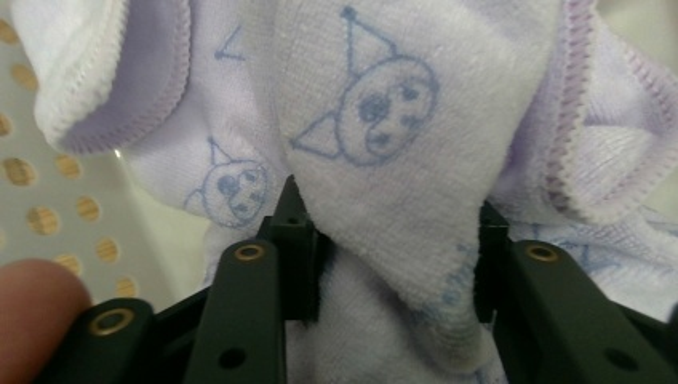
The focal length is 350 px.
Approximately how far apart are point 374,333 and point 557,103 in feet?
0.227

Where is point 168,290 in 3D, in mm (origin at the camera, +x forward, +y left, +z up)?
(138, 68, -39)

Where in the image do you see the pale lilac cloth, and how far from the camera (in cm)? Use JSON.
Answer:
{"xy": [376, 103], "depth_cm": 6.9}

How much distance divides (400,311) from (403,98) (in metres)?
0.048

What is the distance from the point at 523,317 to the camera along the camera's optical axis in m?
0.065

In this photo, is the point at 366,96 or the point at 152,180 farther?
the point at 152,180

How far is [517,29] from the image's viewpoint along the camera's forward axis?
0.069m

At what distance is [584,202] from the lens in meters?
0.086

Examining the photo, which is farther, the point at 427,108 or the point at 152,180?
the point at 152,180

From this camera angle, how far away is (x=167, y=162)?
0.110 m

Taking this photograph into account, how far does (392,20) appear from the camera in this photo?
0.065m

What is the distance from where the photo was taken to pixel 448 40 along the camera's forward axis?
0.215ft

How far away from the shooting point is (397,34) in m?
0.065

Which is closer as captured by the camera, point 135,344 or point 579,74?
point 135,344

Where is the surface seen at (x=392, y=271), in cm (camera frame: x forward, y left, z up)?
(7.5, -1.2, -1.7)

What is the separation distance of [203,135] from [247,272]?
60 millimetres

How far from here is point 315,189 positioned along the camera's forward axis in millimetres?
77

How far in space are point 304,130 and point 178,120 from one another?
0.193 feet
